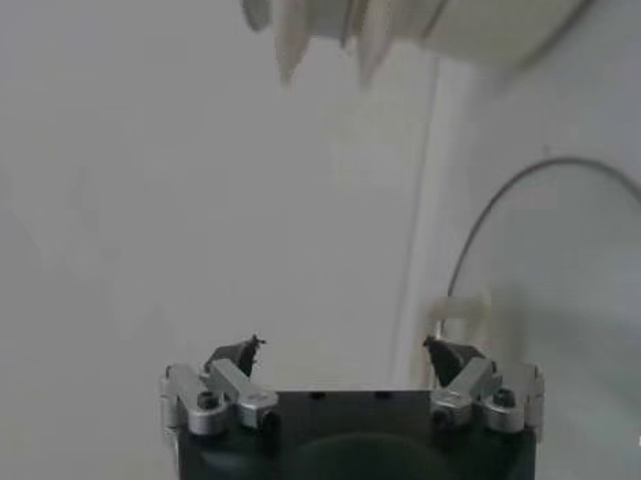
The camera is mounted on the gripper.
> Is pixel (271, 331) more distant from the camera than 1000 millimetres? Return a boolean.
False
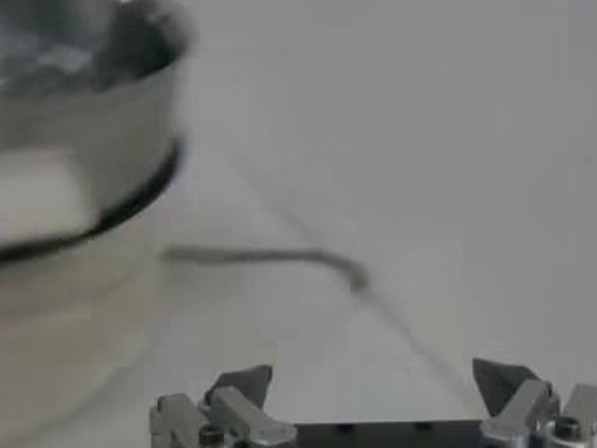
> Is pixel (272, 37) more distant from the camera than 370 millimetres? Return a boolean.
True
